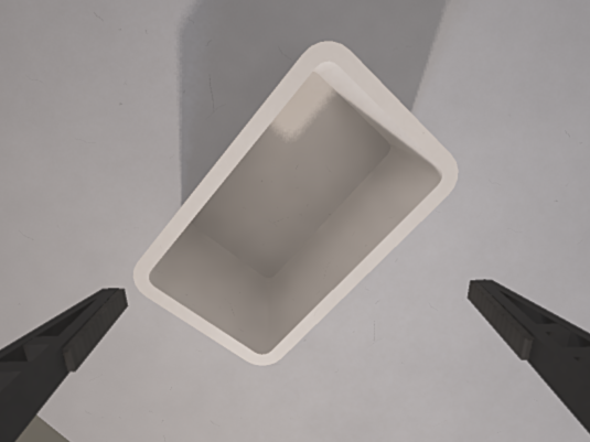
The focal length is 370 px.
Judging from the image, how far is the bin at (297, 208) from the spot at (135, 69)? Roughly 107 millimetres.
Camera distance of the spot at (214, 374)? Roughly 249 millimetres.
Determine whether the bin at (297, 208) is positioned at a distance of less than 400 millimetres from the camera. Yes.
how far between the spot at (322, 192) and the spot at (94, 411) Roughly 220 millimetres.
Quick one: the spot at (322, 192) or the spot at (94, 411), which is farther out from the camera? The spot at (94, 411).
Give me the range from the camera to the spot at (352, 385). Roughly 257 millimetres.
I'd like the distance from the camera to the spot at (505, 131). Roughly 202 millimetres.
